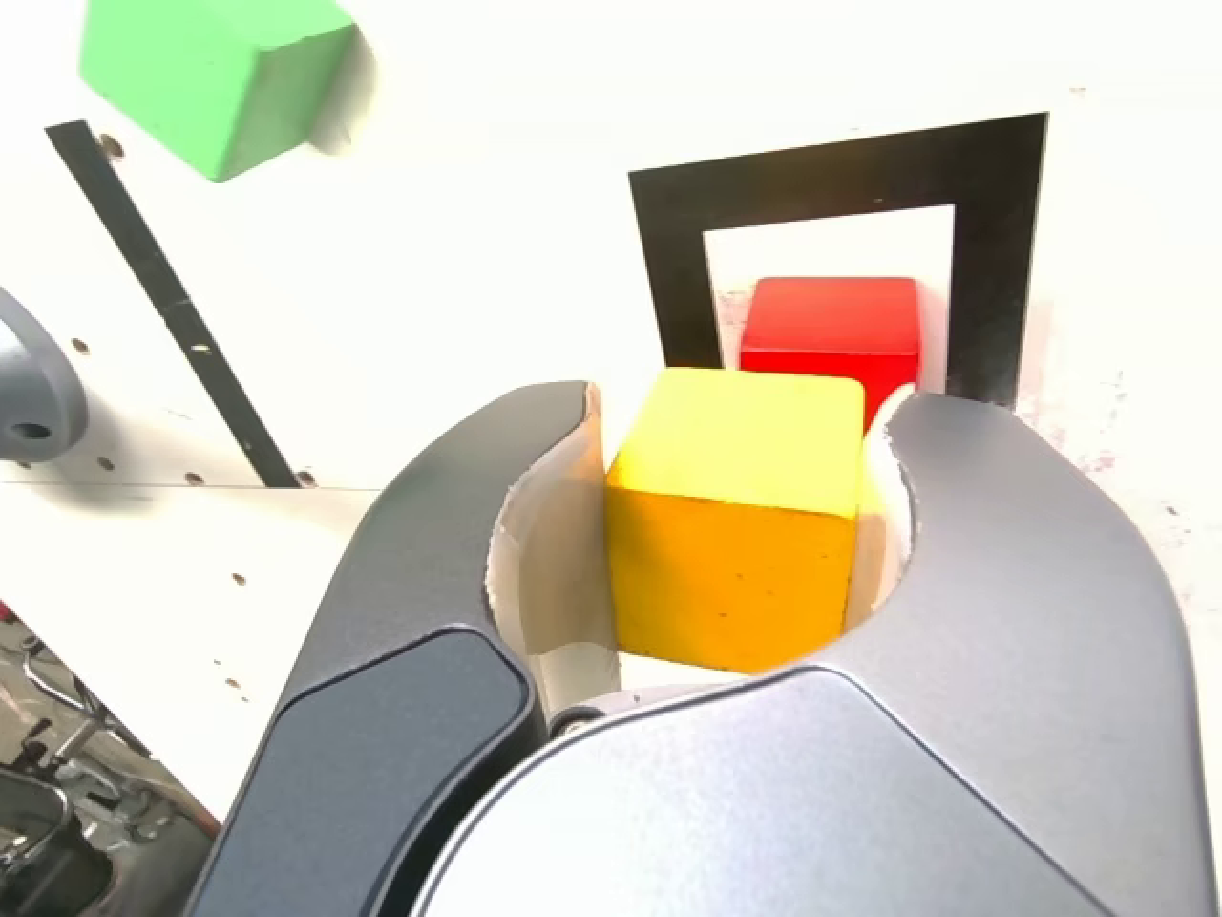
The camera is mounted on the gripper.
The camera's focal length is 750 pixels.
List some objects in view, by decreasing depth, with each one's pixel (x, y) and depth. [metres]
- red cube: [867, 331]; 0.171 m
- green cube: [228, 86]; 0.169 m

